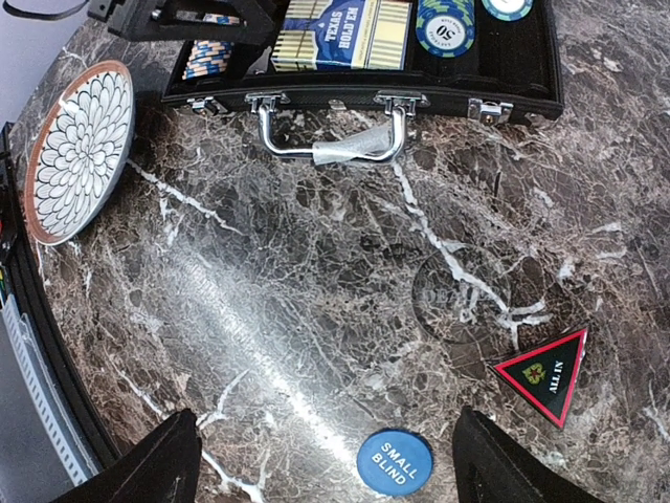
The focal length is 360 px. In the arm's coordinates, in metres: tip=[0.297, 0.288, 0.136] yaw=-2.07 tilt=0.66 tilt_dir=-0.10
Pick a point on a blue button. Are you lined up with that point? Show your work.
Blue button: at (394, 458)
Spot straight below the gripper: (386, 367)
Error right in the image ≈ 0.007 m
Error up in the image ≈ -0.060 m
Image right, in the arm's axes = (cos(yaw), sin(yaw)) = (cos(-2.07), sin(-2.07)) = (-0.479, -0.878)
Image up, in the arm's axes = (-sin(yaw), cos(yaw)) = (0.878, -0.479)
Move = error right × image right + error up × image up = 0.007 × (-0.479, -0.878) + (-0.060) × (0.878, -0.479) = (-0.056, 0.023) m
New position = tip + move = (0.297, 0.288) + (-0.056, 0.023) = (0.241, 0.311) m
Length of the move = √((-0.056)² + 0.023²) = 0.061 m
Lined up (within 0.02 m)? 0.061 ≥ 0.02, so no
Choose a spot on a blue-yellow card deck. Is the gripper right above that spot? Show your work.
Blue-yellow card deck: at (327, 34)
Spot straight below the gripper: (386, 367)
Error right in the image ≈ -0.026 m
Error up in the image ≈ 0.221 m
Image right, in the arm's axes = (cos(yaw), sin(yaw)) = (cos(-2.07), sin(-2.07)) = (-0.479, -0.878)
Image up, in the arm's axes = (-sin(yaw), cos(yaw)) = (0.878, -0.479)
Move = error right × image right + error up × image up = -0.026 × (-0.479, -0.878) + 0.221 × (0.878, -0.479) = (0.206, -0.083) m
New position = tip + move = (0.297, 0.288) + (0.206, -0.083) = (0.503, 0.205) m
Length of the move = √(0.206² + (-0.083)²) = 0.222 m
Lined up (within 0.02 m)? 0.222 ≥ 0.02, so no
